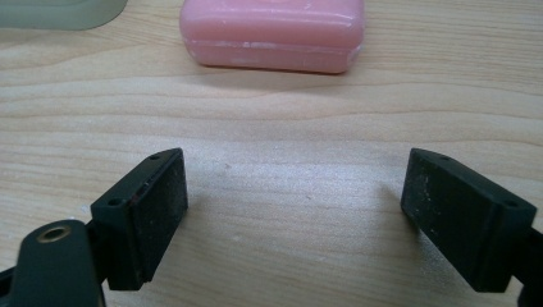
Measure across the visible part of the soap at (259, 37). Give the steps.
Actual size ~ 7.4 cm
Edges: (182, 37), (363, 37)
Size in the image = 363 - 182 = 181 px
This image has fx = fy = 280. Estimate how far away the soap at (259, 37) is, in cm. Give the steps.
Distance = focal length * actual size / size in the image = 280 * 7.4 / 181 = 11.4 cm
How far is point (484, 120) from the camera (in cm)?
11.9
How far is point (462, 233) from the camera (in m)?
0.07
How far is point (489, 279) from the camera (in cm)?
6.2
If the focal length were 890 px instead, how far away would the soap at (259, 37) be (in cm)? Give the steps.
Distance = focal length * actual size / size in the image = 890 * 7.4 / 181 = 36.4 cm
